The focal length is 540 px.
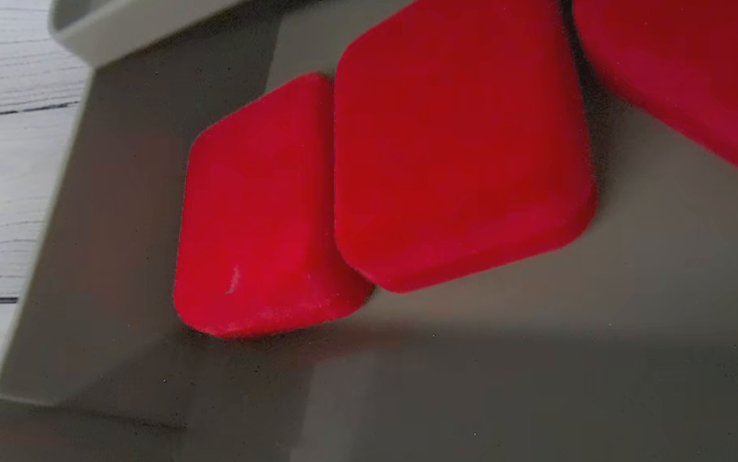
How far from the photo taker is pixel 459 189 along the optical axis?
0.097 meters

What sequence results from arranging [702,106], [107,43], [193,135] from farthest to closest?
[193,135], [107,43], [702,106]

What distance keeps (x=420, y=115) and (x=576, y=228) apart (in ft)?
0.113

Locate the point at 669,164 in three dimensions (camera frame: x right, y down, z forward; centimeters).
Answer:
(5.1, -1.0, 9.5)

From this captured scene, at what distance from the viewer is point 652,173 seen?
0.097 metres

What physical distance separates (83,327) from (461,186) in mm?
97

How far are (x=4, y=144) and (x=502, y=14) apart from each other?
0.616 m

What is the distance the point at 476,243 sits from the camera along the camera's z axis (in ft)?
0.317

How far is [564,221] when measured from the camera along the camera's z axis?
9.1 cm

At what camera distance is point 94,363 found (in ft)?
0.434

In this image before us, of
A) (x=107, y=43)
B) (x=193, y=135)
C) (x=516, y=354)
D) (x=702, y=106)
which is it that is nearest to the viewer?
(x=702, y=106)

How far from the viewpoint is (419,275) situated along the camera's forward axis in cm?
10.7

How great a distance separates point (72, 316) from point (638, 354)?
0.124 m

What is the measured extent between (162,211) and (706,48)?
0.122 meters

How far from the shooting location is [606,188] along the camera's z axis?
10.1 cm

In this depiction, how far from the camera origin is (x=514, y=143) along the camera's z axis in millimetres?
93

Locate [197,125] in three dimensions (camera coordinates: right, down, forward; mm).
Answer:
(-47, -25, 152)

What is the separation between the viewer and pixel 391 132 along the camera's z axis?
110 millimetres

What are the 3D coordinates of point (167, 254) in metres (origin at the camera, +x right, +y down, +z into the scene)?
(-0.054, 0.007, 0.146)

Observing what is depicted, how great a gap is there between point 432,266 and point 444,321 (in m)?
0.017

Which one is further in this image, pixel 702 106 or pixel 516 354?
pixel 516 354

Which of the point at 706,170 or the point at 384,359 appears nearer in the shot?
the point at 706,170

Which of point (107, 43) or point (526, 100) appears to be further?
point (107, 43)
